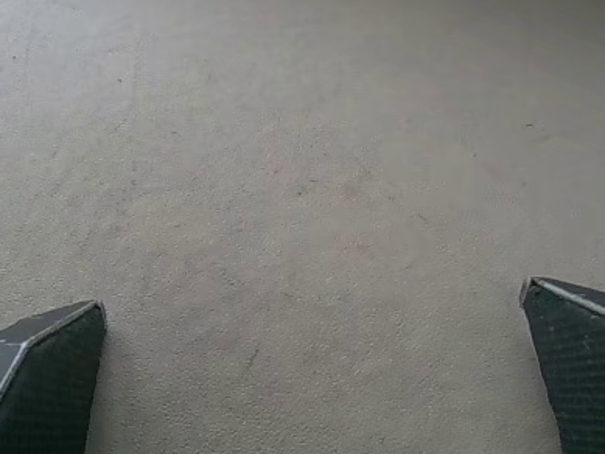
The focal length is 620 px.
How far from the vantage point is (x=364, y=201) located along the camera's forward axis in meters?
0.119

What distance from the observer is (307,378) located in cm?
9.5

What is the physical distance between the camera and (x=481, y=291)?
0.109 m

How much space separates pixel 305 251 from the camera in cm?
11.1

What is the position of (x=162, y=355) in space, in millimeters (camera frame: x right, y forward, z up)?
(-23, 98, -21)

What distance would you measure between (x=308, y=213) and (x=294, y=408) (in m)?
0.038

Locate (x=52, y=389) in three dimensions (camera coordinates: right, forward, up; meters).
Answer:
(-0.033, 0.077, -0.021)

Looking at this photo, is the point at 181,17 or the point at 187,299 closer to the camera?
the point at 187,299

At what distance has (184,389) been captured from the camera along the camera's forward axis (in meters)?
0.095

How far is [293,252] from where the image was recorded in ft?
0.362

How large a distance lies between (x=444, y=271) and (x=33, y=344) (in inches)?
2.73

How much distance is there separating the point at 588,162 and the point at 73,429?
4.32 inches

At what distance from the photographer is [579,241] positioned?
12.1 cm

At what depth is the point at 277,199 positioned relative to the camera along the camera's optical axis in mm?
117

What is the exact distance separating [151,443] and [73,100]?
75 mm

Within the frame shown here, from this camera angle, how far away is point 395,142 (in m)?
0.129

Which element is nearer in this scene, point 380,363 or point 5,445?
point 5,445

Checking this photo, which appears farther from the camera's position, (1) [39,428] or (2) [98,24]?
(2) [98,24]

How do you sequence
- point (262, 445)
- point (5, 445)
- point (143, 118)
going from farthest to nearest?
point (143, 118) > point (262, 445) > point (5, 445)

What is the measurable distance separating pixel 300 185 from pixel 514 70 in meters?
0.063

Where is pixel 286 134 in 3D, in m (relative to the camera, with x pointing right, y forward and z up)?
(-0.003, 0.127, 0.019)

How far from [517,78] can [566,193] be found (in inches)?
1.36

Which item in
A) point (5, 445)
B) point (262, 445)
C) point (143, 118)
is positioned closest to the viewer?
point (5, 445)
